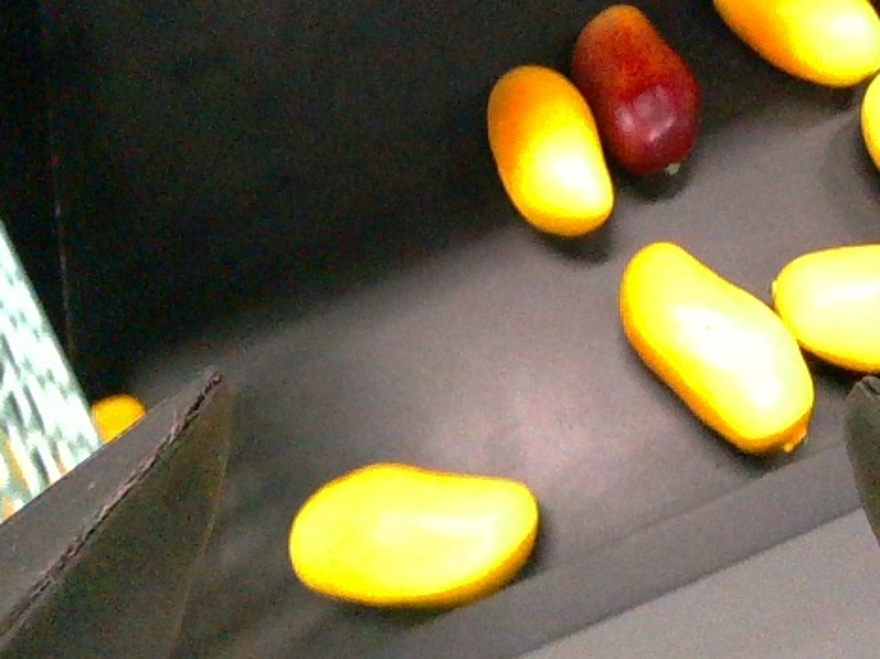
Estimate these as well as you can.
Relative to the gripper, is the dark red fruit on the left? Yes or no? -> No
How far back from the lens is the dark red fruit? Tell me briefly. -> About 43.1 cm from the camera.
